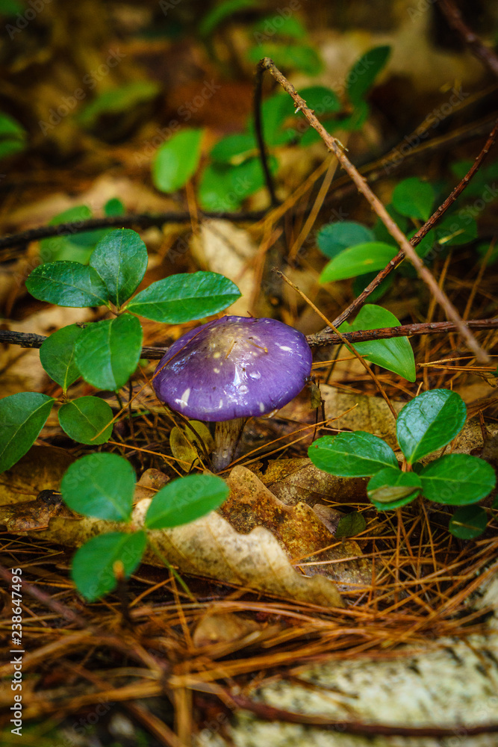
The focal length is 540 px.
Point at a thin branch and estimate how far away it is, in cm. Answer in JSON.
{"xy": [379, 212], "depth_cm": 15.5}
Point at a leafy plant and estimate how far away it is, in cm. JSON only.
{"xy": [116, 504], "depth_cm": 14.5}
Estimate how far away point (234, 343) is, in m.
0.184
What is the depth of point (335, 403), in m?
0.217
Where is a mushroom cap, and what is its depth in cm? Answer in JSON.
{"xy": [233, 368], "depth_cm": 17.7}
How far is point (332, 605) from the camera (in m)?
0.152
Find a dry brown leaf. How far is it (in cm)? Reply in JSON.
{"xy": [293, 529], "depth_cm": 17.3}
